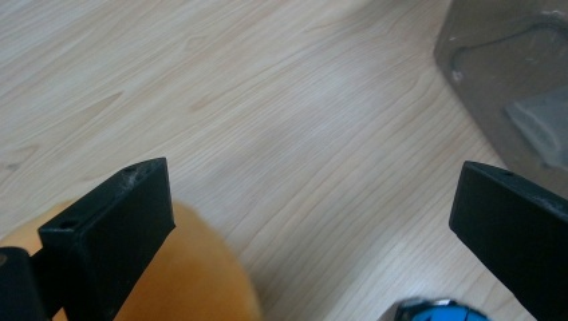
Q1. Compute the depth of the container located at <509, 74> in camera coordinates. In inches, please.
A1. 8.7 inches

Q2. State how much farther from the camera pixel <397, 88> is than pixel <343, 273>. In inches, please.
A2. 1.9 inches

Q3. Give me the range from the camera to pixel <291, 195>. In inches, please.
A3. 7.6 inches

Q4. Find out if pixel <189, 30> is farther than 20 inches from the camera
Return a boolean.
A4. false

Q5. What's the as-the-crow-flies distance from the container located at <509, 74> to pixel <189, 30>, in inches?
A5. 10.4 inches

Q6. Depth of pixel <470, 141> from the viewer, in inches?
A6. 7.9 inches

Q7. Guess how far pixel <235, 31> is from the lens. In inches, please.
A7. 10.0 inches

